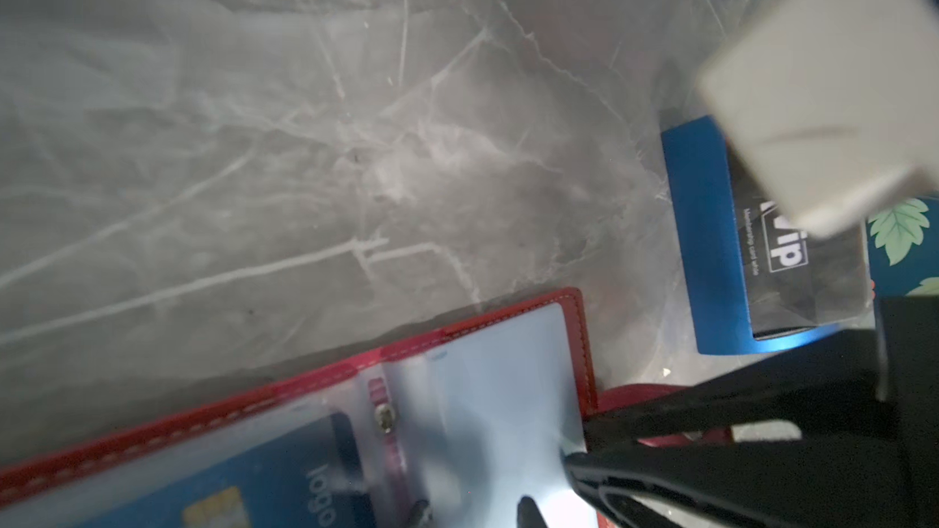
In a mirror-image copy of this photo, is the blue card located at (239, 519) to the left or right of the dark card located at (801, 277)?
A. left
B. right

B

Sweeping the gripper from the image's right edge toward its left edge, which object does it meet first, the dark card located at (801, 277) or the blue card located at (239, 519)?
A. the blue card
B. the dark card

B

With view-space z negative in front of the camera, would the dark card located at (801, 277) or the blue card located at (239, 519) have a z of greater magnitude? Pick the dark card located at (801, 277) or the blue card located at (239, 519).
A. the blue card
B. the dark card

B

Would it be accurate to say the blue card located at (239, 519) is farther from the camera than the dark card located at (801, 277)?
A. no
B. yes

A

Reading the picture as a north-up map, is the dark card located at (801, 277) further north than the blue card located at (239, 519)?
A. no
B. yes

B

